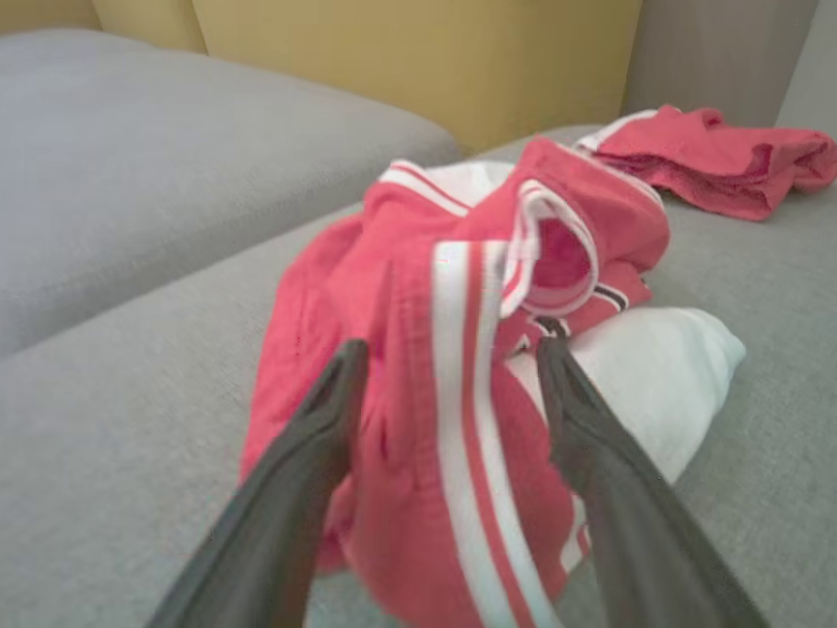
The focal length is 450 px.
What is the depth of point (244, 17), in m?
0.993
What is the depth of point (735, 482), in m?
0.157
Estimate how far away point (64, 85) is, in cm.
75.5
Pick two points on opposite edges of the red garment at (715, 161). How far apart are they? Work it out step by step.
Actual size ≈ 18.1 cm
Endpoints: (590, 135), (828, 185)
Apparent size = sqrt((828 - 590)^2 + (185 - 135)^2) = 243 px
